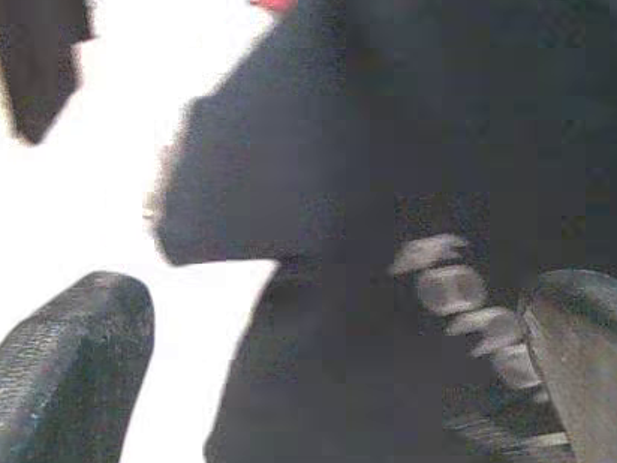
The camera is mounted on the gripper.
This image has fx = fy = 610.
- Depth to the spot at (x=120, y=309), please. Use millimeters. Return JSON.
- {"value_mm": 85}
- Depth to the spot at (x=48, y=430), please. Use millimeters. Return JSON.
- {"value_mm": 63}
- Depth to the spot at (x=409, y=262), please. Use millimeters. Return JSON.
- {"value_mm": 219}
- Depth to the spot at (x=42, y=429), please. Use millimeters. Return JSON.
- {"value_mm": 62}
